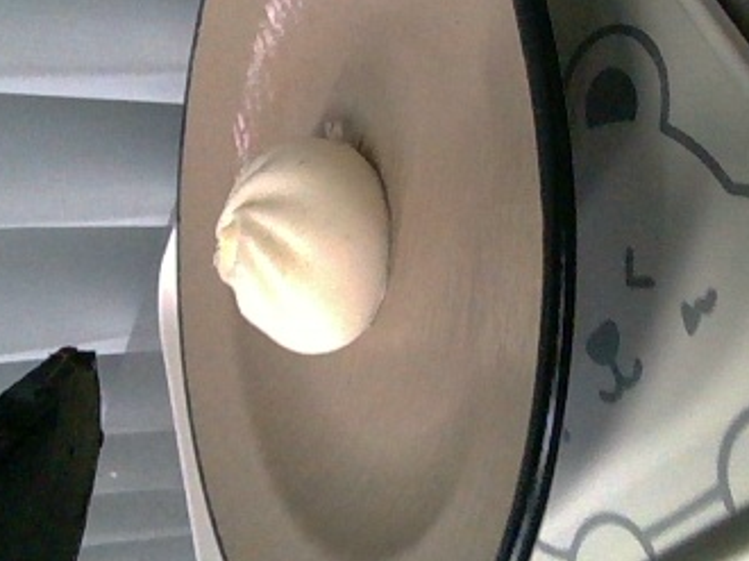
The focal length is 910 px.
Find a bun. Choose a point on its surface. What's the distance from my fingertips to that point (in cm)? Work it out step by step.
Where the fingertips would meet: pixel (440, 377), depth ≈ 10.0 cm
Bun: pixel (305, 246), depth ≈ 21.9 cm
Forward = object depth - fingertip depth = 21.9 - 10.0 = 11.9 cm
Right of the fingertips ≈ -2.3 cm
Down from the fingertips ≈ -0.5 cm
Straight-line distance = √(forward² + right² + down²) = √(11.9² + (-2.3)² + (-0.5)²) = 12.1 cm
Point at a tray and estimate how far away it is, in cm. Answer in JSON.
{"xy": [709, 369], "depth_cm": 16.5}
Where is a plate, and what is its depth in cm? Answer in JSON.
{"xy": [414, 369], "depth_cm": 21.9}
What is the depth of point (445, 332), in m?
0.21
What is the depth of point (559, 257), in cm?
13.3
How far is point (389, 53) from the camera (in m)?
0.23
